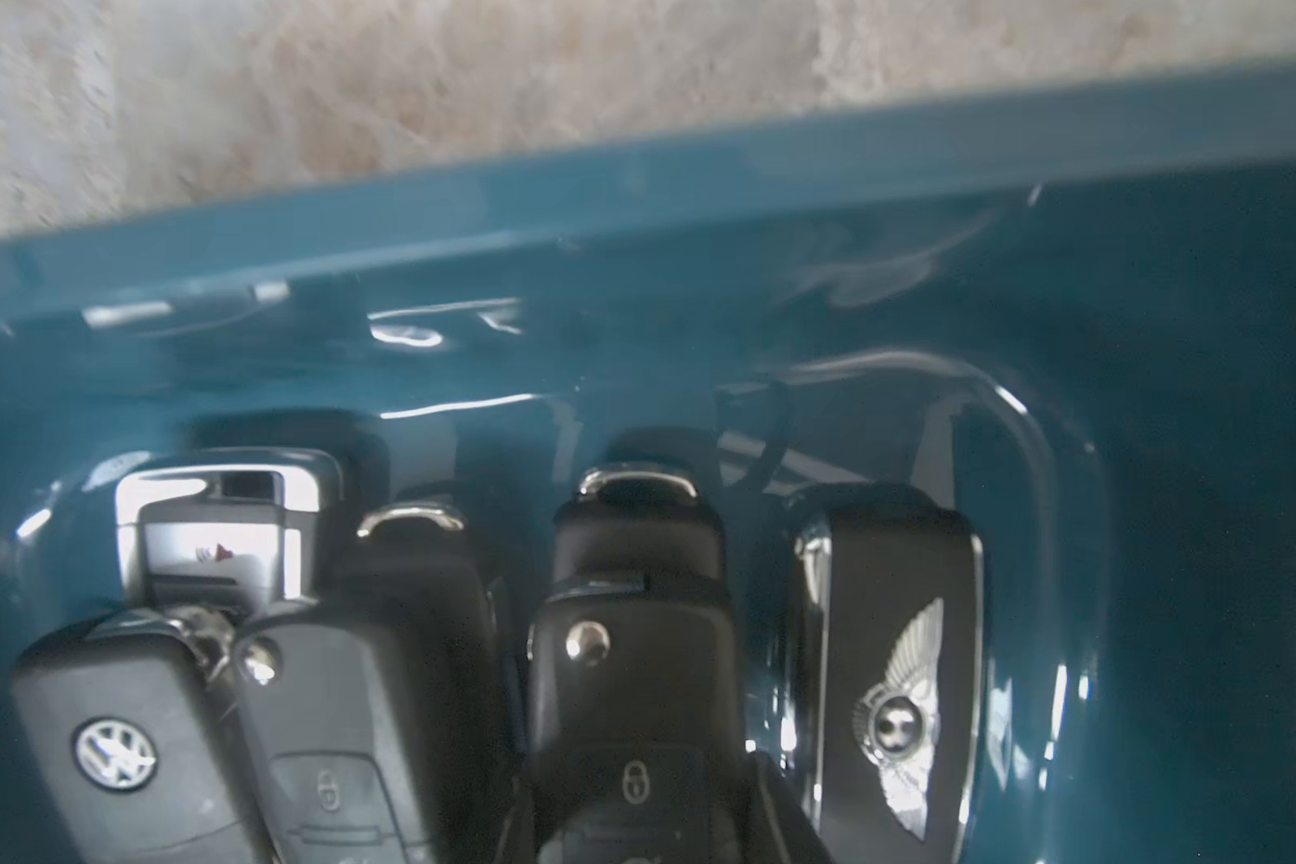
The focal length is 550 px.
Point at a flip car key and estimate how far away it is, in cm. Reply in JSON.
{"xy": [118, 696], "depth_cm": 9.1}
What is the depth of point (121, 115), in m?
0.107
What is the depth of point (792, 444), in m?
0.104
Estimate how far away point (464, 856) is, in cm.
7.0
